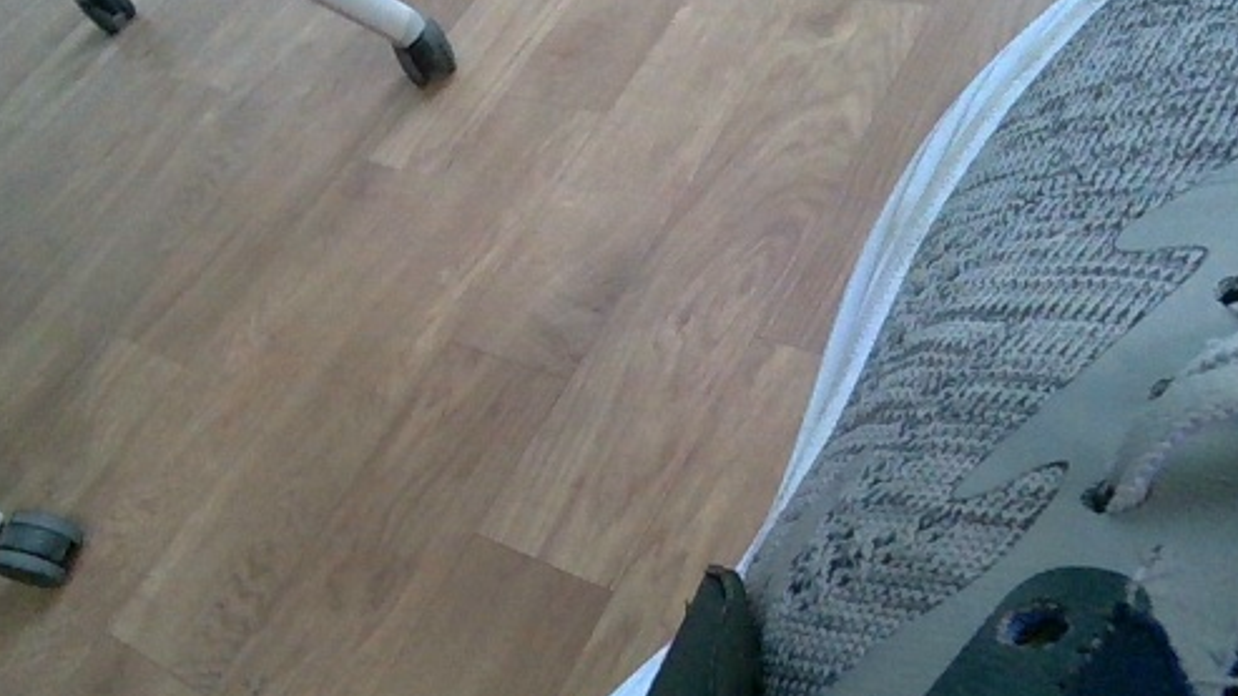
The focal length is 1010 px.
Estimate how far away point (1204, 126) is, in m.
0.109
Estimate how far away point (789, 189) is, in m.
0.739
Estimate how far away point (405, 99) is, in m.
0.957
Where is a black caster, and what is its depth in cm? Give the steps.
Location: (36, 546)
Endpoints: (19, 582), (45, 514)
Span in the image = sqrt((45 - 19)^2 + (582 - 514)^2) = 73 px
Real span ≈ 5.4 cm
Distance from the camera = focal length * real span / span in the image = 1010 * 5.4 / 73 = 74.7 cm
